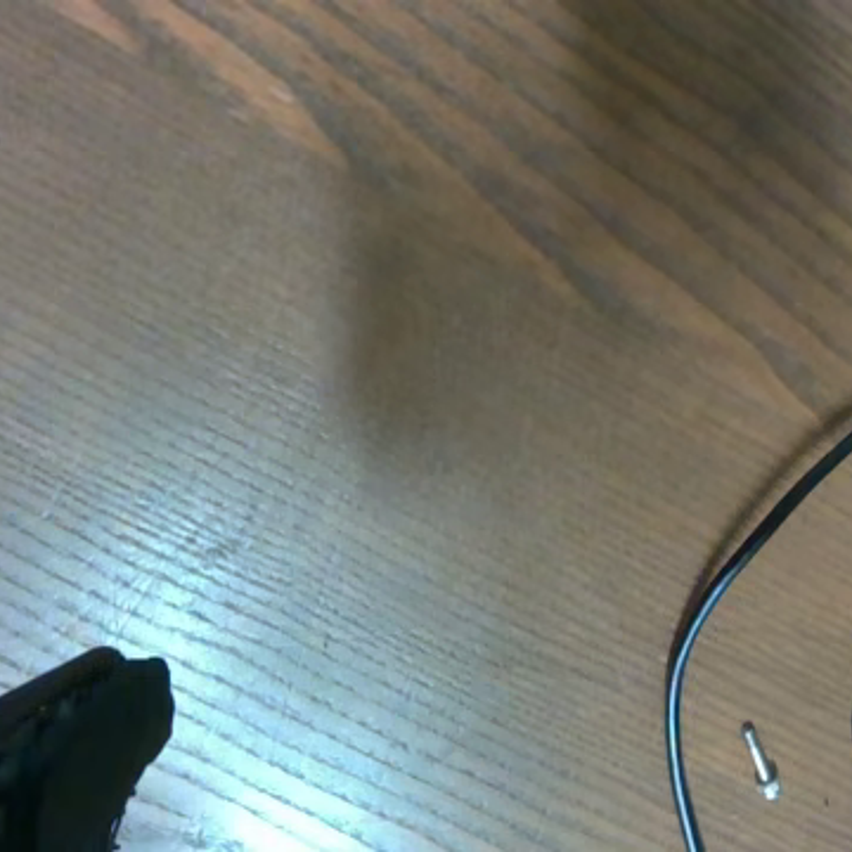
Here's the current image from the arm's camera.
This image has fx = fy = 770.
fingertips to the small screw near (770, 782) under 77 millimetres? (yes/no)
no

